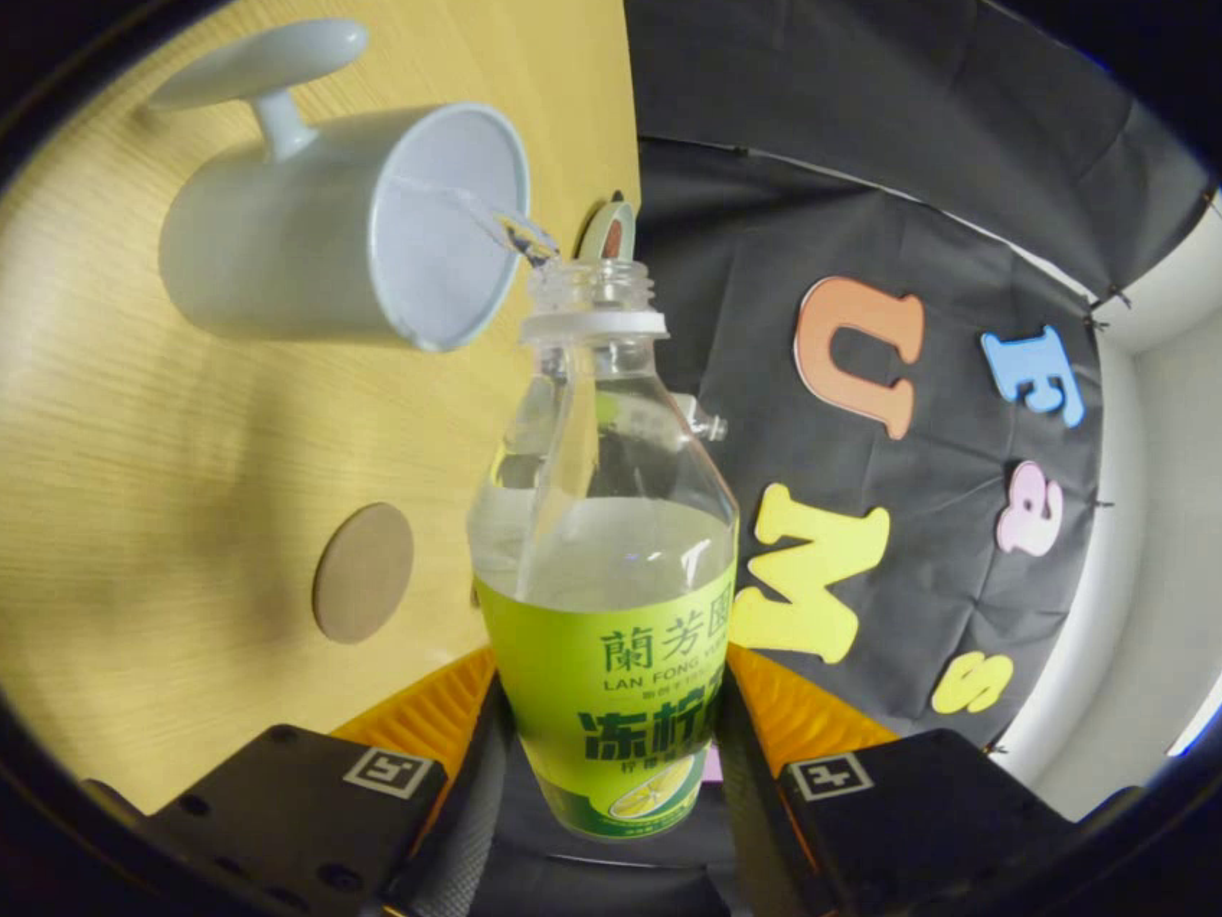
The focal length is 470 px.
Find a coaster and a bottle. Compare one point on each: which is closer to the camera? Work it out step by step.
Coaster: pixel (363, 571), depth ≈ 30.5 cm
Bottle: pixel (608, 568), depth ≈ 8.6 cm
Depths: 8.6 < 30.5
Closer: bottle
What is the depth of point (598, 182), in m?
0.550
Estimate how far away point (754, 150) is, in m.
0.720
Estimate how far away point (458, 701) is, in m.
0.100
